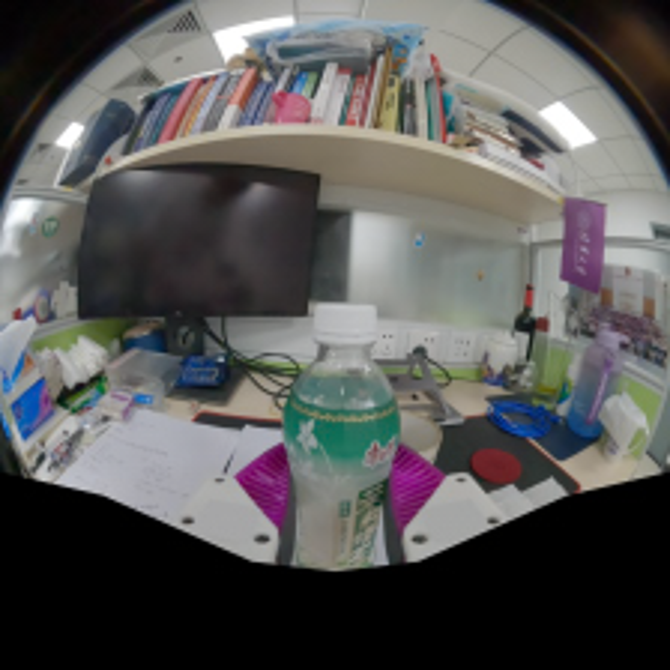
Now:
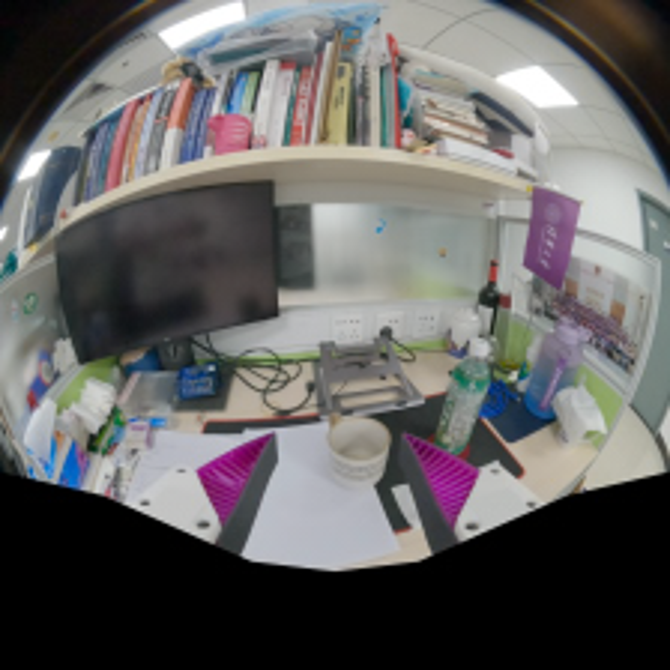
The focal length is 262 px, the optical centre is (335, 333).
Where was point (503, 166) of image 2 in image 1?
[537, 174]
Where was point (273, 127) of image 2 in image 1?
[330, 114]
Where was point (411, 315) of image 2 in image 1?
[447, 337]
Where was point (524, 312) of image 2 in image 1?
[562, 335]
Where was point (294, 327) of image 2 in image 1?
[321, 334]
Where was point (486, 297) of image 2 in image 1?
[522, 324]
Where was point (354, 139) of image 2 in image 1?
[403, 133]
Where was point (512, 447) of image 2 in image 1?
[564, 464]
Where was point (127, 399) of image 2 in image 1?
[117, 366]
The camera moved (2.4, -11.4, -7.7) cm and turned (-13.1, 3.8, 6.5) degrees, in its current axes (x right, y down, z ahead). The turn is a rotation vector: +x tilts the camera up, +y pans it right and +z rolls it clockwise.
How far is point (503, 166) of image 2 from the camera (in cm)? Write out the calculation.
In image 1: (537, 174)
Lens distortion: too large to triangulate
Depth ≈ 34.0 cm
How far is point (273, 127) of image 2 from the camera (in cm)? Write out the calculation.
In image 1: (330, 114)
Lens distortion: too large to triangulate
Depth ≈ 32.8 cm
